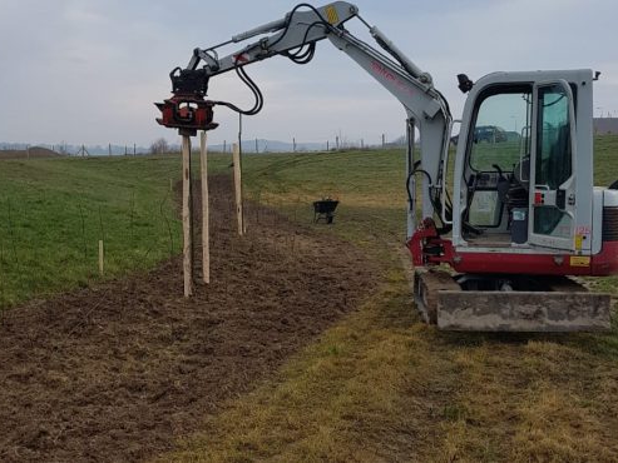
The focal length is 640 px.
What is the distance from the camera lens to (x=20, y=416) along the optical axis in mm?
4649

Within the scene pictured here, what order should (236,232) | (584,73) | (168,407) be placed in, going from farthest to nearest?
1. (236,232)
2. (584,73)
3. (168,407)

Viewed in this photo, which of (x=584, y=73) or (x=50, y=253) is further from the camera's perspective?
(x=50, y=253)

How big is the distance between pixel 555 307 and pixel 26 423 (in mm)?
4818

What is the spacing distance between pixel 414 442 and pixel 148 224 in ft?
34.3

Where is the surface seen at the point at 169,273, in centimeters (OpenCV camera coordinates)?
(-213, 64, 971)

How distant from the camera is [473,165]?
7165mm

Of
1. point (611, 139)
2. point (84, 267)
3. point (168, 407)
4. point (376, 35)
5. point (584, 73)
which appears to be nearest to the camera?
point (168, 407)

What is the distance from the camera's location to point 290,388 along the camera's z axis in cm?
524

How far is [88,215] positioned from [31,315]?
661 cm

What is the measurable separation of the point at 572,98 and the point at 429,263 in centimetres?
234

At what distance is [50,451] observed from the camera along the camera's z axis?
162 inches

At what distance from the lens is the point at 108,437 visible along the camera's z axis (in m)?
4.34

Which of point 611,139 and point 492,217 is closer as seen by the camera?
point 492,217

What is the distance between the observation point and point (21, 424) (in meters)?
4.50

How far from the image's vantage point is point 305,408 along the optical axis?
4.84m

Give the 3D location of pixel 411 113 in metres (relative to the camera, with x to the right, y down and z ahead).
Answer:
(1.23, -1.41, 7.62)

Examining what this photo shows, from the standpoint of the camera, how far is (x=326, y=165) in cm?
3758

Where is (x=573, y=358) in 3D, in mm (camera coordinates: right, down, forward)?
(2500, 1203, 6052)

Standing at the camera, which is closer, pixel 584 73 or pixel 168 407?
pixel 168 407

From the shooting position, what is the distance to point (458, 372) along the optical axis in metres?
5.73

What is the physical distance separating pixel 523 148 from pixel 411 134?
5.20 ft

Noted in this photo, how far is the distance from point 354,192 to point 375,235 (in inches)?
517
